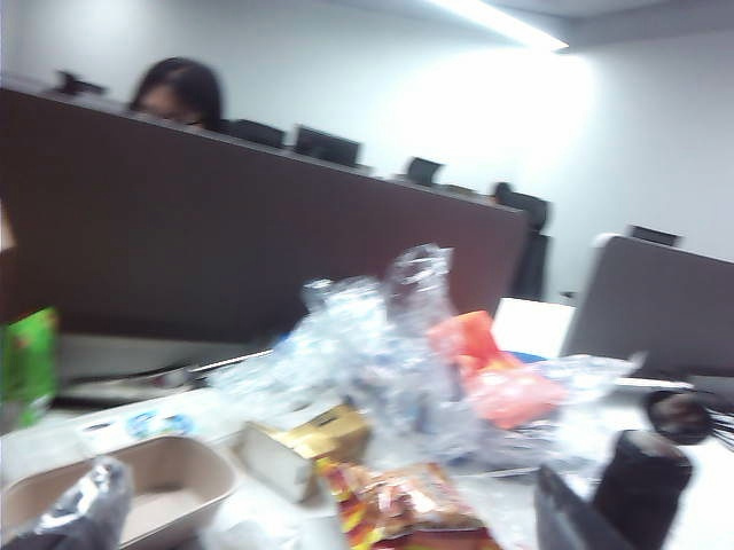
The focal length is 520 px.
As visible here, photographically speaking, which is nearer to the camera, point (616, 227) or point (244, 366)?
point (244, 366)

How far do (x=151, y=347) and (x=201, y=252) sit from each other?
0.486 ft

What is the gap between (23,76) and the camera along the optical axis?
143.46 inches

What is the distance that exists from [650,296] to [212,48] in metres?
3.72

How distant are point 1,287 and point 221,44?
4.00 metres

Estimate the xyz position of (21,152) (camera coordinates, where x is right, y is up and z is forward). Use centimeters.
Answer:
(-41.7, 14.5, 61.2)

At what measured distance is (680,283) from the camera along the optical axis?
1174 mm

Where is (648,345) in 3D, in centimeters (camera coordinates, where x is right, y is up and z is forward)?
(62.8, -16.0, 121.1)

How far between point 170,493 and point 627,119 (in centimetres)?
378.7

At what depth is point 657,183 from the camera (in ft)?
10.71

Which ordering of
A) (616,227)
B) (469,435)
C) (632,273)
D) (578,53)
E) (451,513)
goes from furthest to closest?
(578,53)
(616,227)
(632,273)
(469,435)
(451,513)

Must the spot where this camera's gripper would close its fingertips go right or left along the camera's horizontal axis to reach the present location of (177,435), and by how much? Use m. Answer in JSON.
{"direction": "left", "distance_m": 0.189}

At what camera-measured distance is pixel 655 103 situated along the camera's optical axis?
337.2 centimetres

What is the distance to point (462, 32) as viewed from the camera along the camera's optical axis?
166.24 inches

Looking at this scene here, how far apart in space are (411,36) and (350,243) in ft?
12.49

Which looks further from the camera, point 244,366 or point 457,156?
point 457,156

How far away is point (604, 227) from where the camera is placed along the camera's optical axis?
3.56 meters

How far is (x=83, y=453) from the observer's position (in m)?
0.50

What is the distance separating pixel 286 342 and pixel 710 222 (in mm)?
3052

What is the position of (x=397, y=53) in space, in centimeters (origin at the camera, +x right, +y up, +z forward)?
(16.4, 178.3, 416.9)

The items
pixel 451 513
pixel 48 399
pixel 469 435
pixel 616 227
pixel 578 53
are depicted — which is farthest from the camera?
pixel 578 53

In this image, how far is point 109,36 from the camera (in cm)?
372.1

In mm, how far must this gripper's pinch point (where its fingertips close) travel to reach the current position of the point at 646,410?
449

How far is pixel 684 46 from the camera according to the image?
325.0 centimetres

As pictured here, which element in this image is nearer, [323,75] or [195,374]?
[195,374]

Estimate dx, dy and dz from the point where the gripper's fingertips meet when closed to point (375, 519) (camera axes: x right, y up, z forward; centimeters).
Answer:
(0.8, -18.4, 38.1)

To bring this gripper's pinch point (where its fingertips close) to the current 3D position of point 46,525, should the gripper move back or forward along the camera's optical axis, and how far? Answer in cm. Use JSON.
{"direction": "back", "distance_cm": 1.8}
